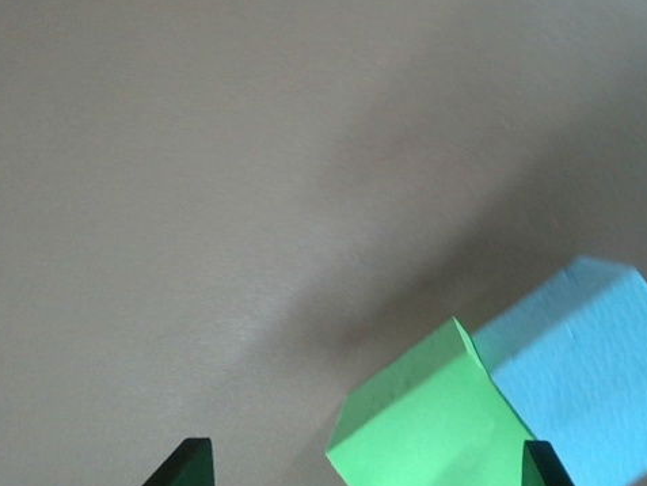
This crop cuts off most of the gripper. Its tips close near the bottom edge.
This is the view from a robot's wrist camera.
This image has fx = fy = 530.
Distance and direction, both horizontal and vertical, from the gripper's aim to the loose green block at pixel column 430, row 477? Shift it 0.8 inches right and 0.4 inches down.
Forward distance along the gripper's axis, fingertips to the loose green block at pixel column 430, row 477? Roughly 0.6 inches.
